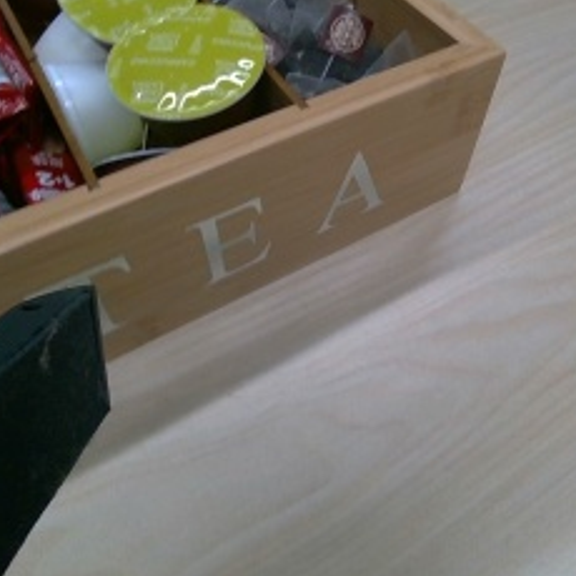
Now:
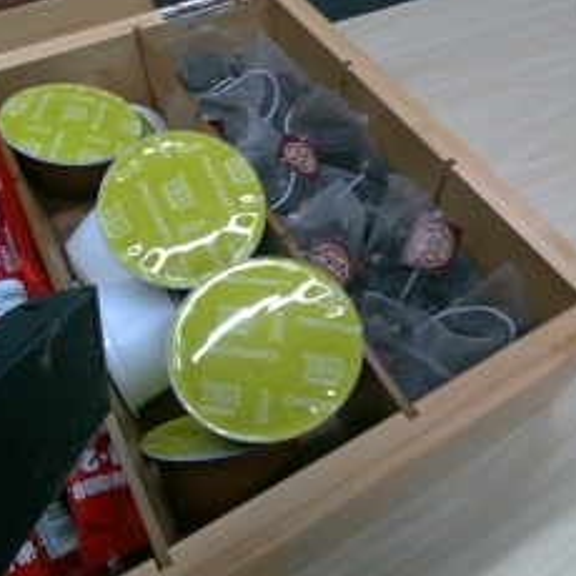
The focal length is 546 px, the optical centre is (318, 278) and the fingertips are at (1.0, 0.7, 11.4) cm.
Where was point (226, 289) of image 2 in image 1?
[157, 26]
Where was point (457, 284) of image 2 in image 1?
[367, 67]
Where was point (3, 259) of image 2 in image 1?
out of view
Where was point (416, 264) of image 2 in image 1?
[332, 48]
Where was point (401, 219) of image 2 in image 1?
[319, 13]
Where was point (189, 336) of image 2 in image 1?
[124, 55]
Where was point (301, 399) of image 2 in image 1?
[212, 89]
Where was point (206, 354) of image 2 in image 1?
[137, 64]
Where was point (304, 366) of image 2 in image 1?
[216, 69]
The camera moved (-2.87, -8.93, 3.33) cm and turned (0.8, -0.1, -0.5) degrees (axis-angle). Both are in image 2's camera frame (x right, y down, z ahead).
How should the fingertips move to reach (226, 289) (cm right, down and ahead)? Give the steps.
In image 1: (157, 26)
Lens distortion: small
Without the rotation = (157, 26) rotated by (-0.8, 0.1, 0.5) degrees = (161, 34)
Parallax in y = 34 - 289 = -255 px
Pixels from centre = 34 - 278 = -244 px
Depth = (focal length * move down - pixels from centre * move ahead) / parallax = (546 * (-8.93) - (-244) * 3.33) / (-255) = (-4875.78 - (-812.52)) / (-255) = -4063.26 / (-255) = 15.9 cm
Right of the camera = (x - centre x) * depth / focal length = (226 - 318) * 15.9 / 546 = -2.7 cm
Down from the camera = (y - centre y) * depth / focal length = (289 - 278) * 15.9 / 546 = 0.3 cm
From the fingertips = (right, down, depth) - fingertips = (-2.7, 0.3, 15.9) - (1.0, 0.7, 11.4) = (-3.7, -0.4, 4.5) cm
Would the fingertips close on that exact spot? no
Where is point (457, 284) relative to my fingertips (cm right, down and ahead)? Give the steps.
In image 1: (367, 67)
Lens distortion: small
Without the rotation = (367, 67) rotated by (-0.8, 0.1, 0.5) degrees = (369, 76)
Parallax in y = 76 - 284 = -208 px
Pixels from centre = 76 - 278 = -202 px
Depth = (focal length * move down - pixels from centre * move ahead) / parallax = (546 * (-8.93) - (-202) * 3.33) / (-208) = (-4875.78 - (-672.66)) / (-208) = -4203.12 / (-208) = 20.2 cm
Right of the camera = (x - centre x) * depth / focal length = (457 - 318) * 20.2 / 546 = 5.1 cm
Down from the camera = (y - centre y) * depth / focal length = (284 - 278) * 20.2 / 546 = 0.2 cm
From the fingertips = (right, down, depth) - fingertips = (5.1, 0.2, 20.2) - (1.0, 0.7, 11.4) = (4.1, -0.5, 8.8) cm
Would the fingertips close on that exact spot? no
